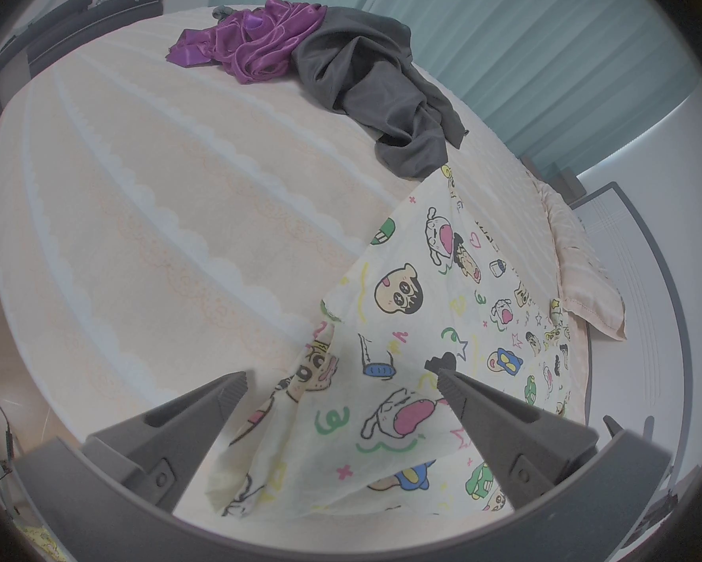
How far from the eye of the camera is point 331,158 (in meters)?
0.180

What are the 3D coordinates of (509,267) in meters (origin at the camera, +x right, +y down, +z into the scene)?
(0.233, -0.018, 0.258)

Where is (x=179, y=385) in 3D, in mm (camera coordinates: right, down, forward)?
(-89, 56, 81)

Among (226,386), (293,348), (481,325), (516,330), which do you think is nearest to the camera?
(226,386)

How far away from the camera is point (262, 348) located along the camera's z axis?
0.355 feet

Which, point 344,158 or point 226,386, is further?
point 344,158

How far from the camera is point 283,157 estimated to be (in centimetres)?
15.7

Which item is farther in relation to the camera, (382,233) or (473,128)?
(473,128)

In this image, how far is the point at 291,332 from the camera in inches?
4.67

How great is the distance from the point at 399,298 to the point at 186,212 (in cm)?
16.4

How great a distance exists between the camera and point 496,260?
253 mm

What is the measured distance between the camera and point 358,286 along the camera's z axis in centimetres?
14.0

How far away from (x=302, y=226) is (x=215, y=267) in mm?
67

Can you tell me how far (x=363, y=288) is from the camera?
0.463 ft

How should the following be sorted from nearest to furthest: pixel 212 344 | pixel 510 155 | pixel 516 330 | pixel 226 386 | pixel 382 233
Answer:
pixel 226 386, pixel 212 344, pixel 382 233, pixel 516 330, pixel 510 155

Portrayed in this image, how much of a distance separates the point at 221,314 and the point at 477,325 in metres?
0.228

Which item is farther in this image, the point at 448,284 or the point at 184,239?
the point at 448,284

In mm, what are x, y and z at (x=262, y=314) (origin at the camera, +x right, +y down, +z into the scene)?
(-52, 20, 114)

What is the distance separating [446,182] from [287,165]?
0.170 m

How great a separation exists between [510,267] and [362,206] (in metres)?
0.243

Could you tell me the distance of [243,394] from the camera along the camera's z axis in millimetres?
87

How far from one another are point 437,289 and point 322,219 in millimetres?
115

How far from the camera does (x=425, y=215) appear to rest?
0.191m
